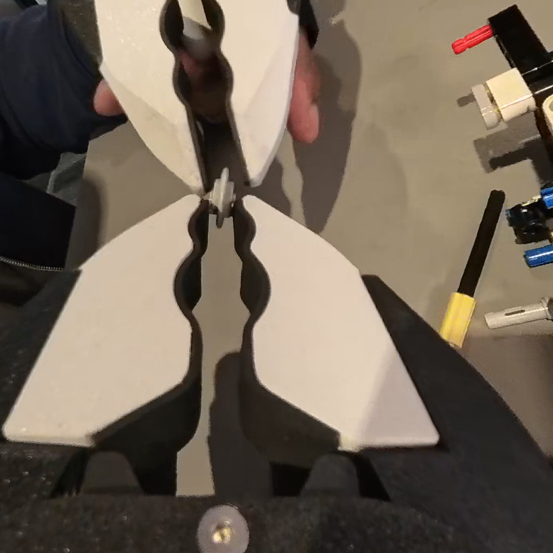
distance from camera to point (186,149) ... 126 mm.
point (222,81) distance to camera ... 196 mm.
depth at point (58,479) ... 58 mm.
